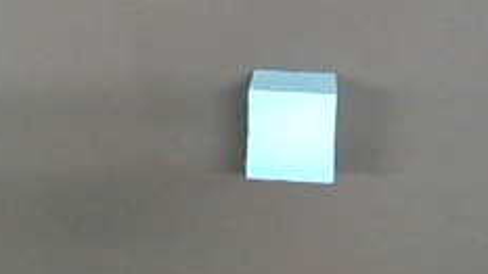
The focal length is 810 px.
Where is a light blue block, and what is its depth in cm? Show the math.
Position in the image: (292, 105)
Opposite edges: (249, 125), (334, 128)
Span in pixels = √((334 − 249)² + (128 − 125)²) = 85 px
Real span ≈ 5.7 cm
Depth = focal length × real span / span in pixels = 810 × 5.7 / 85 = 54.3 cm
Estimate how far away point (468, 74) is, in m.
0.57
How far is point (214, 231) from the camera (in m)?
0.62
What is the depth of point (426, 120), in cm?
58.5
